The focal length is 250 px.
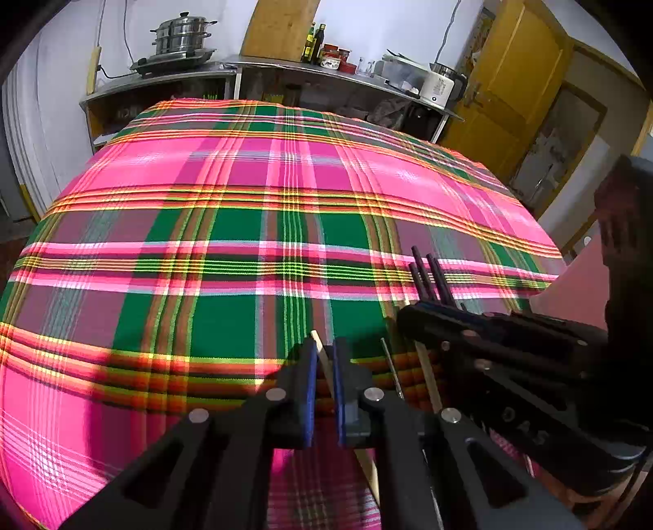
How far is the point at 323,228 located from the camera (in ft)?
0.586

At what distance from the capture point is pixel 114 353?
94 millimetres

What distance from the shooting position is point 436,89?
837 mm

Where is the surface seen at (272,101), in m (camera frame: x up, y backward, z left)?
(0.934, -1.051, 0.261)

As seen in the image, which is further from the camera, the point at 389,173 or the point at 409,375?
the point at 389,173

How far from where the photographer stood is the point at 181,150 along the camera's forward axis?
0.210 metres

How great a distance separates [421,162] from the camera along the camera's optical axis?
326 millimetres

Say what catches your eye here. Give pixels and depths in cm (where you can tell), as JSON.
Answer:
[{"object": "white kettle", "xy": [439, 87], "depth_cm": 82.4}, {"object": "steamer pot", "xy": [181, 32]}, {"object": "yellow door", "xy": [518, 82]}, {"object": "plaid tablecloth", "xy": [244, 183], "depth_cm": 19.2}, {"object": "thin metal stick", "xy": [392, 366], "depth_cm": 13.1}, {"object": "pale wooden chopstick", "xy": [320, 350]}]

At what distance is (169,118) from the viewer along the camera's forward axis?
26.5 cm

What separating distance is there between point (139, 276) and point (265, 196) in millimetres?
111

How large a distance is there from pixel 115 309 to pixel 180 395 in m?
0.065

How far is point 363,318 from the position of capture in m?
0.146

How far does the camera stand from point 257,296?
0.136 metres

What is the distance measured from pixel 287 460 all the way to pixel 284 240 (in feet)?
0.427

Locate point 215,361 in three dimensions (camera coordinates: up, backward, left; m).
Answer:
(-0.039, -0.110, 0.052)

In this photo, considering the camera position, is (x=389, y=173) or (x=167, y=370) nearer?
(x=167, y=370)

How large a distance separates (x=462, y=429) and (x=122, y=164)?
32.7cm

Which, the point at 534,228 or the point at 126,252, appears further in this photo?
the point at 534,228
